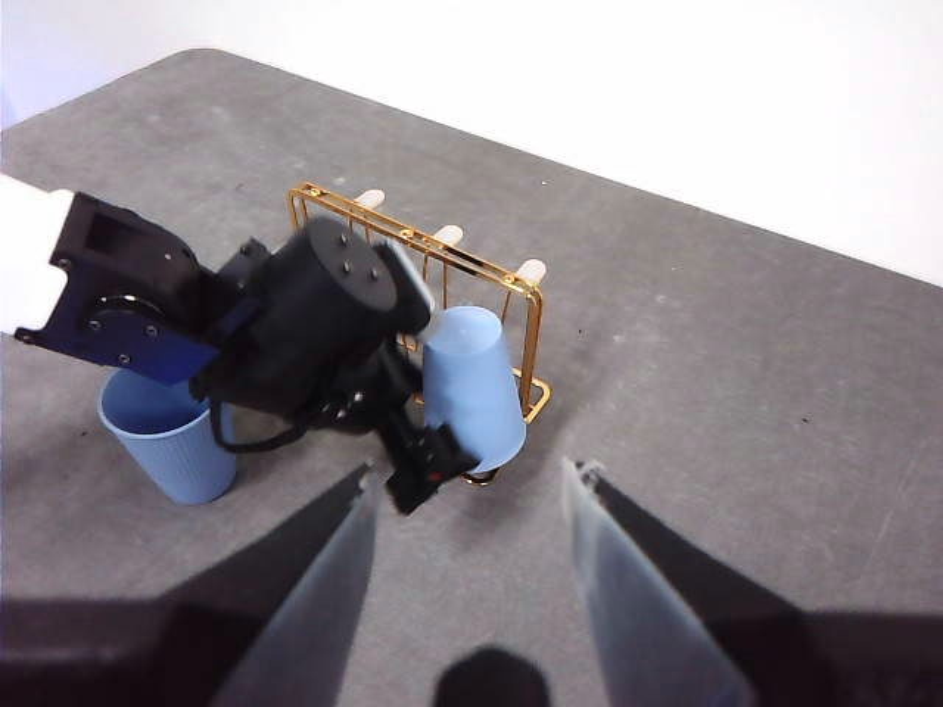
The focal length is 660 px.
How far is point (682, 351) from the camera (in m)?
0.661
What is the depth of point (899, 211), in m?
0.728
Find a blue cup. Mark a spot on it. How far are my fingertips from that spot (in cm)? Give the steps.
Where the fingertips would meet: pixel (482, 479), depth ~ 13.4 cm
Blue cup: pixel (469, 389), depth ~ 42.2 cm
Ahead = object depth - fingertip depth = 42.2 - 13.4 = 28.8 cm
Right of the fingertips ~ -0.9 cm
Down from the fingertips ~ -0.2 cm
Straight-line distance = sqrt(ahead**2 + right**2 + down**2) = sqrt(28.8**2 + (-0.9)**2 + (-0.2)**2) = 28.8 cm
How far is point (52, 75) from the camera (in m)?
1.251
